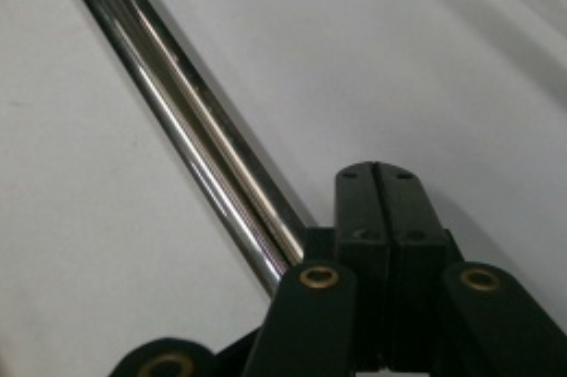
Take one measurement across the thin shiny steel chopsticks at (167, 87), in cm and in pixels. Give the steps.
True size ≈ 1.4 cm
Edges: (149, 99), (195, 70)
Apparent size = √((195 - 149)² + (99 - 70)²) = 54 px
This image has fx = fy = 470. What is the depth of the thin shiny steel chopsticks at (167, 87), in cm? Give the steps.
Distance from the camera = focal length × true size / apparent size = 470 × 1.4 / 54 = 12.2 cm
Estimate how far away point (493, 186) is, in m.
0.113
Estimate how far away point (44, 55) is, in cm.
12.5
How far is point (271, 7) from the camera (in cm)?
12.7
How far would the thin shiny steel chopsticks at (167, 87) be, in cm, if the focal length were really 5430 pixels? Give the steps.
Distance from the camera = focal length × true size / apparent size = 5430 × 1.4 / 54 = 140.8 cm
